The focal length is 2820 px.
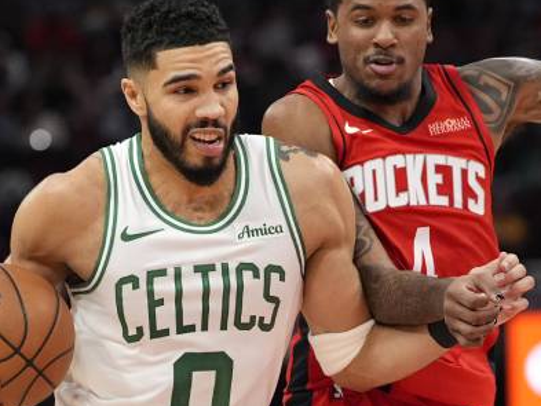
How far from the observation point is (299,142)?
29.5 feet

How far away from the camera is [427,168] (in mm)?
9035

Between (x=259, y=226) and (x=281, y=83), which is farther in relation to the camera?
(x=281, y=83)

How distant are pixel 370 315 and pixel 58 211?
1.15 m

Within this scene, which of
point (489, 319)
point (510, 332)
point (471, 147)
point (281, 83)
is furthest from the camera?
point (281, 83)

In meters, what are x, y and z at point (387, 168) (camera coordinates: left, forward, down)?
(-0.37, 8.95, -0.11)

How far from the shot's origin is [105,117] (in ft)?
91.7

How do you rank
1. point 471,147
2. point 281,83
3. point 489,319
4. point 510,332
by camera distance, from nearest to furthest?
point 489,319 < point 471,147 < point 510,332 < point 281,83

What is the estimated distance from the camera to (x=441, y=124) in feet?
30.3

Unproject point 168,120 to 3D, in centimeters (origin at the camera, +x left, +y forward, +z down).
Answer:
(29, 804, -24)

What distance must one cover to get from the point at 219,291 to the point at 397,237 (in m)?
1.01

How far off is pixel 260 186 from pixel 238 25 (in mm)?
24445

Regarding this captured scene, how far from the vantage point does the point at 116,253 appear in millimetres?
7946

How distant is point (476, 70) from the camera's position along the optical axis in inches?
379

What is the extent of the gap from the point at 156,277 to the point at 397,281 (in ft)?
2.61

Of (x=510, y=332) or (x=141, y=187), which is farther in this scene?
(x=510, y=332)

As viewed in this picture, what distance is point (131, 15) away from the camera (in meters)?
8.22

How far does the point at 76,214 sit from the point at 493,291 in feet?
3.96

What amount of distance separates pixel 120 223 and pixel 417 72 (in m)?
1.60

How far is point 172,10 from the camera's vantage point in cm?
808

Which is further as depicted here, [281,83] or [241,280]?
[281,83]

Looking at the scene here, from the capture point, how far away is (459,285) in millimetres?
7829

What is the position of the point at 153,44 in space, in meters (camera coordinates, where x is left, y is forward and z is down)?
(0.33, 8.06, -0.45)
